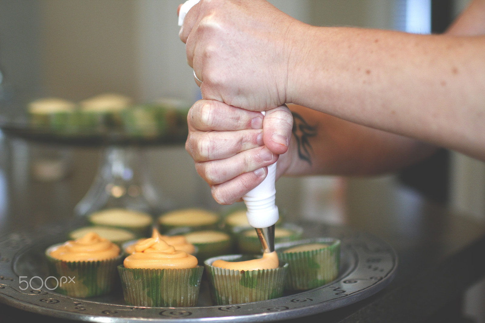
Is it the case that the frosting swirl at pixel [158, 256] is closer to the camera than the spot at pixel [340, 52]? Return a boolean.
false
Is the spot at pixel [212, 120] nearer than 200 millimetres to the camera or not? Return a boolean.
false
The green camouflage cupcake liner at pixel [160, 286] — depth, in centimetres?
about 46.3 centimetres
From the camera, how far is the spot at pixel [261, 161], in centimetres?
about 45.3 centimetres
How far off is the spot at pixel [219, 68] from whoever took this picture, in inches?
about 16.8 inches
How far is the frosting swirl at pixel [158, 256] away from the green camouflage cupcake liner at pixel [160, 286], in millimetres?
about 28 millimetres
